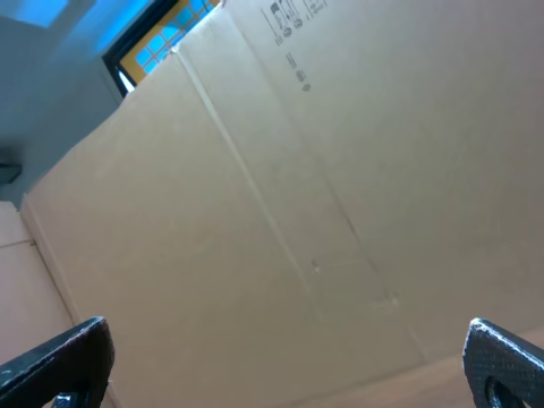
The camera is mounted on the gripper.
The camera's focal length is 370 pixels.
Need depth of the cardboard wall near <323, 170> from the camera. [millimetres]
665 mm
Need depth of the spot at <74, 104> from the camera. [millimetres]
3334 mm
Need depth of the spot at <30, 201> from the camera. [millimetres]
1064 mm
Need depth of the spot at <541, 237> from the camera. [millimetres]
532 mm
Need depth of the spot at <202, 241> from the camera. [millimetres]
807 mm
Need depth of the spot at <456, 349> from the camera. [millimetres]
608 mm
